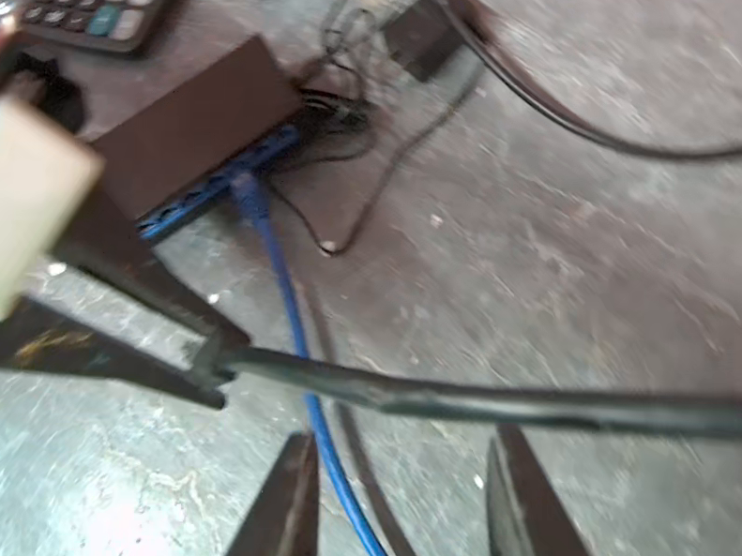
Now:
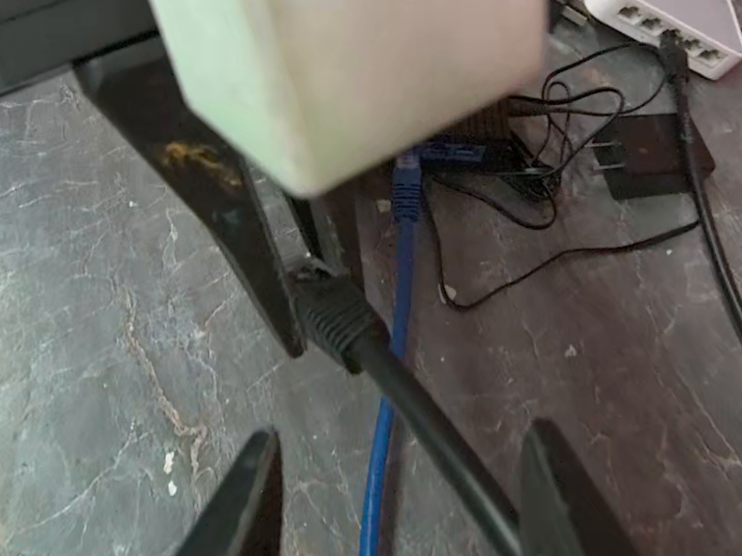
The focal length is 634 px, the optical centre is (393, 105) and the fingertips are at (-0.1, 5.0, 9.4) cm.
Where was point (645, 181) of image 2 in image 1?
[433, 54]
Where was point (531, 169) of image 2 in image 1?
[344, 110]
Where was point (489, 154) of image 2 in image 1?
[300, 126]
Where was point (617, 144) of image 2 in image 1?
[394, 45]
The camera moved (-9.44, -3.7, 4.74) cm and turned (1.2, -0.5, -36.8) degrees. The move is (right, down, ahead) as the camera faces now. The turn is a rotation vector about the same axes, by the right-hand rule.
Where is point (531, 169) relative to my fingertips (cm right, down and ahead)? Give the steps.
Same point in image 1: (344, 110)
Lens distortion: small
Corrected for the turn = (344, 110) rotated by (-1.2, 0.5, 36.8) degrees = (352, 94)
Disparity in x = 352 - 531 = -179 px
Pixels from centre = 352 - 393 = -41 px
Depth = (focal length * move right - pixels from centre * move ahead) / disparity = (634 * (-9.44) - (-41) * 4.74) / (-179) = (-5984.96 - (-194.34)) / (-179) = -5790.62 / (-179) = 32.3 cm
Right of the camera: about 7.0 cm
Down from the camera: about 3.0 cm
Offset = (right, down, depth) - fingertips = (7.0, 3.0, 32.3) - (-0.1, 5.0, 9.4) = (7.1, -2.0, 22.9) cm
Would closing now pinch that exact spot? no
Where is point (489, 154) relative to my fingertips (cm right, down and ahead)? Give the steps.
Same point in image 1: (300, 126)
Lens distortion: small
Corrected for the turn = (300, 126) rotated by (-1.2, 0.5, 36.8) degrees = (307, 80)
Disparity in x = 307 - 489 = -182 px
Pixels from centre = 307 - 393 = -86 px
Depth = (focal length * move right - pixels from centre * move ahead) / disparity = (634 * (-9.44) - (-86) * 4.74) / (-182) = (-5984.96 - (-407.64)) / (-182) = -5577.32 / (-182) = 30.6 cm
Right of the camera: about 4.6 cm
Down from the camera: about 2.2 cm
Offset = (right, down, depth) - fingertips = (4.6, 2.2, 30.6) - (-0.1, 5.0, 9.4) = (4.7, -2.8, 21.2) cm
Would closing now pinch that exact spot? no
